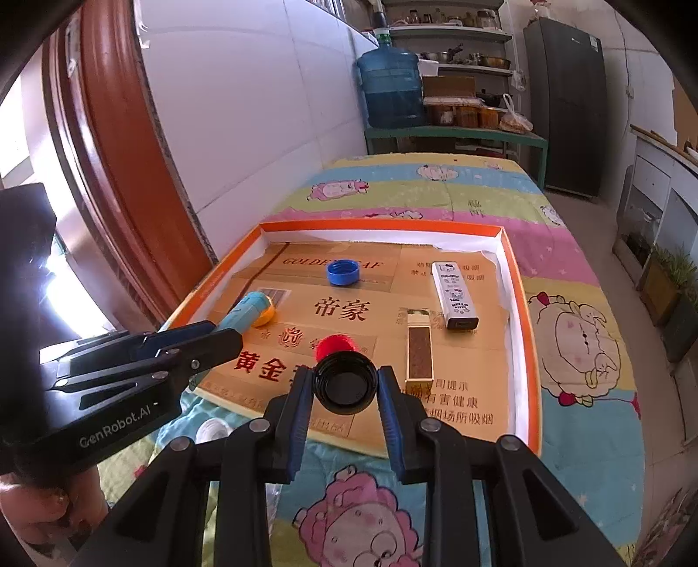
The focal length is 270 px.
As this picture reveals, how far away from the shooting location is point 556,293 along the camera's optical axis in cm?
20.5

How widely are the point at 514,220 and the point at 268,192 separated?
1.383ft

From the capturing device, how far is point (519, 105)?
4.167 feet

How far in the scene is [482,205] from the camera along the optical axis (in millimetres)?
348

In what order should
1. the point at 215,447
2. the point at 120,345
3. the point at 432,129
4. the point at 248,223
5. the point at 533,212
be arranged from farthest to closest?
the point at 432,129, the point at 248,223, the point at 533,212, the point at 120,345, the point at 215,447

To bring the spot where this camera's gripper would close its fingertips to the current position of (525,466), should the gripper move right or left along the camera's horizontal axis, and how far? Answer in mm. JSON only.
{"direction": "right", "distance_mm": 49}

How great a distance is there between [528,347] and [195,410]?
0.26 meters

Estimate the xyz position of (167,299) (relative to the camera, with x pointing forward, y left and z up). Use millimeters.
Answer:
(319, 253, 7)

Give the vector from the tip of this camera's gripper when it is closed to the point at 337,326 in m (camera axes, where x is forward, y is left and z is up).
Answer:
(0.089, 0.008, 0.018)

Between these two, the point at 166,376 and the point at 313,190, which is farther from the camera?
the point at 313,190

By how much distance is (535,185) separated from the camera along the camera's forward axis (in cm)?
39.8

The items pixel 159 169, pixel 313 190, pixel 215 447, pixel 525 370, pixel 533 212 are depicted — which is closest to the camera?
pixel 215 447

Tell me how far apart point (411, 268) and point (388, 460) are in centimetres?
18.1

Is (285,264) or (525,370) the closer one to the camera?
(525,370)

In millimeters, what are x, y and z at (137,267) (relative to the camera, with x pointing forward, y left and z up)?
(283, 288, 52)

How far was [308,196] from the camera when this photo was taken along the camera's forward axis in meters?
0.47

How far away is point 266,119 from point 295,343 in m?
0.45

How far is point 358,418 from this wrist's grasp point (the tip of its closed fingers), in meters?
0.05

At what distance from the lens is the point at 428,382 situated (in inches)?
6.17

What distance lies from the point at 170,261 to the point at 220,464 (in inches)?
12.49

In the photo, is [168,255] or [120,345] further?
[168,255]

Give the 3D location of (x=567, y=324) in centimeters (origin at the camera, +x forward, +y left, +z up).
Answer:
(17.8, -19.6, -1.7)

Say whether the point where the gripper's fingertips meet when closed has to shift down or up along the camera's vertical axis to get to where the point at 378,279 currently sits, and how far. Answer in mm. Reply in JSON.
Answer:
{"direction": "up", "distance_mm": 60}

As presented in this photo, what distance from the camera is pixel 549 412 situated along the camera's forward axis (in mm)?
134

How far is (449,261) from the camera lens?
0.26m

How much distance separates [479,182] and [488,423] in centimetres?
43.6

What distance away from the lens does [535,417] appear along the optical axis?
0.11 meters
